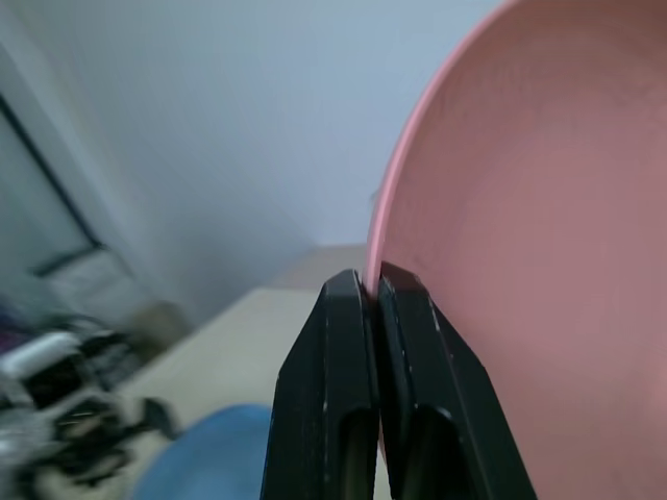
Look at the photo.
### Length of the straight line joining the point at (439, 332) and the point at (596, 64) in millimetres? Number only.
108

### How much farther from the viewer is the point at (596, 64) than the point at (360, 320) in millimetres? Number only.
52

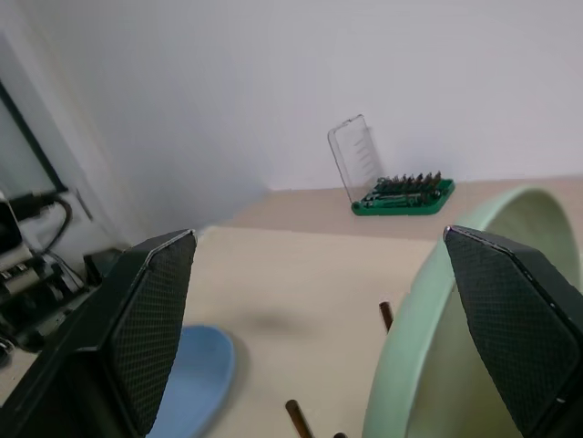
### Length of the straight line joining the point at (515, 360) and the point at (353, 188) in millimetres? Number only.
647

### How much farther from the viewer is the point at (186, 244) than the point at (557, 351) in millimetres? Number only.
27

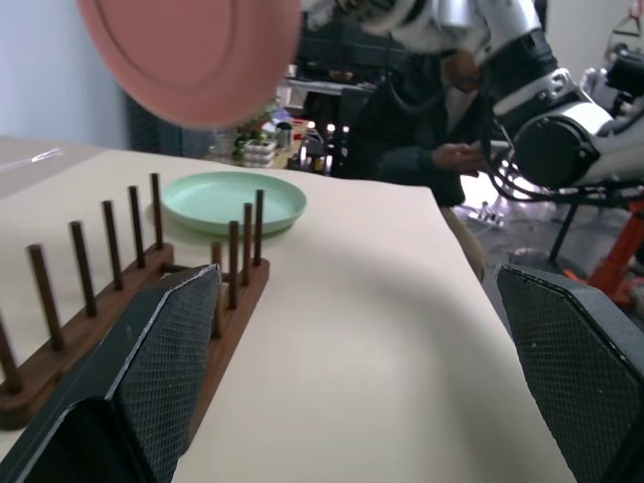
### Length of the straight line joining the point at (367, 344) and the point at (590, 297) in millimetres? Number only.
269

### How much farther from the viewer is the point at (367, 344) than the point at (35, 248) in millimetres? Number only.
101

